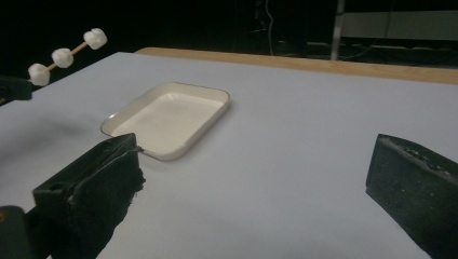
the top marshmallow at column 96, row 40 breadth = 0.9 inches
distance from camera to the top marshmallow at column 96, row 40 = 10.6 inches
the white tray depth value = 13.9 inches
